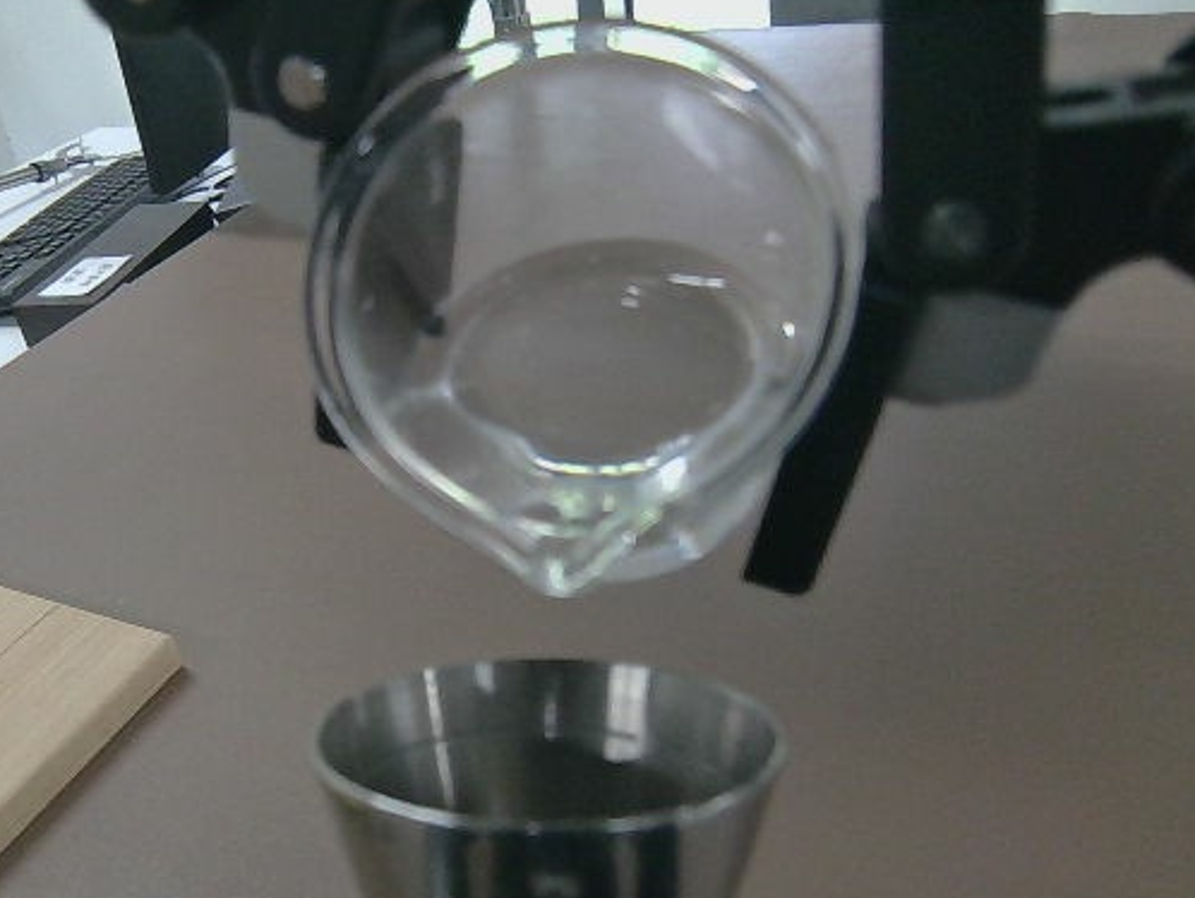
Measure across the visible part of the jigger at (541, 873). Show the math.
Physical size ≈ 3.5 cm
Endpoints: (356, 873), (740, 873)
Size in pixels = 740 - 356 = 384 px
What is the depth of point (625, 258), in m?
0.104
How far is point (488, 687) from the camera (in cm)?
13.0
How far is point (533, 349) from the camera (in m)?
0.107
